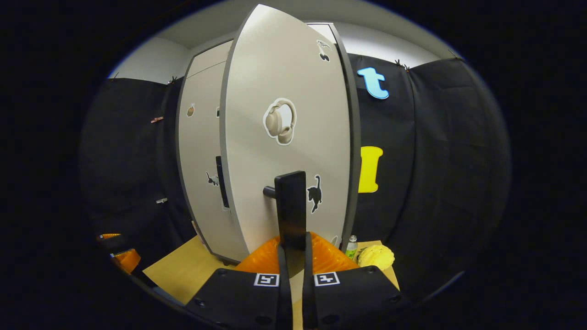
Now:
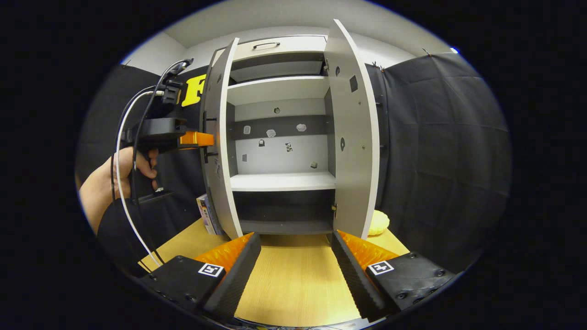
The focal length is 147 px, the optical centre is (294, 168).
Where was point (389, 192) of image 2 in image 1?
[403, 221]
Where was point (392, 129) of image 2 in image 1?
[419, 144]
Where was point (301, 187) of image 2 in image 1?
hidden
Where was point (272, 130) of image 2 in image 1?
hidden
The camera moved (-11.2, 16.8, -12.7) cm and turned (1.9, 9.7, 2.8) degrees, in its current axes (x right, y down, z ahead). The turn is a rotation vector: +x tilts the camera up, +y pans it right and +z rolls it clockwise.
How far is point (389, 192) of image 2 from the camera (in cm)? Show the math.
In image 1: (403, 221)
Lens distortion: too large to triangulate
Estimated depth ≈ 100.5 cm
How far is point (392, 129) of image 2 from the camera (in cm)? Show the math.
In image 1: (419, 144)
Lens distortion: too large to triangulate
Estimated depth ≈ 93.9 cm
